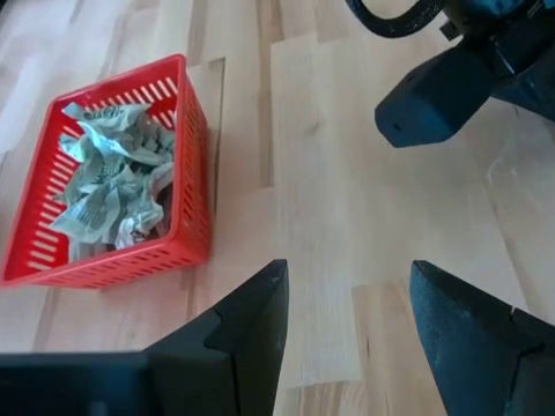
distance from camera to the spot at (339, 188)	24.2 centimetres
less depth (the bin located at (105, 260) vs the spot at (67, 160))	The bin located at (105, 260)
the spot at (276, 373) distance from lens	9.0 centimetres
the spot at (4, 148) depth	39.6 centimetres
